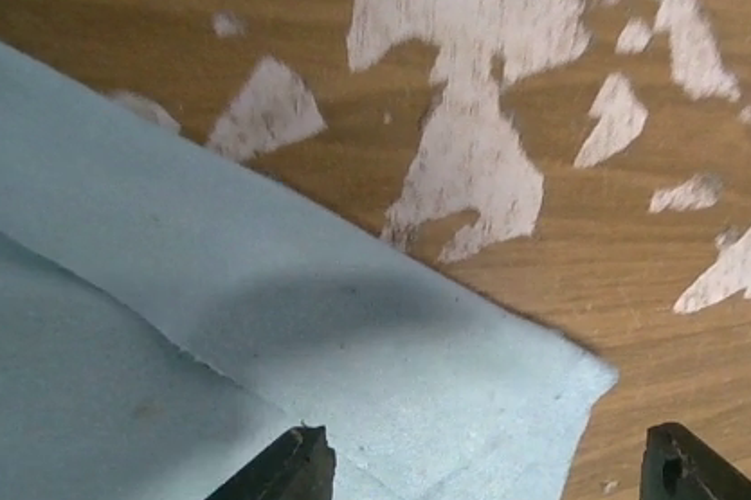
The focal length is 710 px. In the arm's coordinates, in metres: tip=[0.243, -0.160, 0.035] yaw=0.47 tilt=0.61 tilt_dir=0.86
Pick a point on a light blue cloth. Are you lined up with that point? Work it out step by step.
Light blue cloth: pixel (451, 403)
Spot straight below the gripper: (401, 397)
Offset right in the picture ≈ 0.009 m
Offset up in the picture ≈ -0.005 m
Picture right, in the arm's axes = (cos(yaw), sin(yaw)) = (cos(0.47), sin(0.47)) = (0.892, 0.453)
Picture up, in the arm's axes = (-sin(yaw), cos(yaw)) = (-0.453, 0.892)
Move = offset right · picture right + offset up · picture up = 0.009 · (0.892, 0.453) + (-0.005) · (-0.453, 0.892) = (0.010, 0.000) m
Target = tip + move = (0.243, -0.160) + (0.010, 0.000) = (0.253, -0.160) m
Distance to move = √(0.010² + 0.000²) = 0.010 m
Lined up (within 0.02 m)? 0.010 < 0.02, so yes
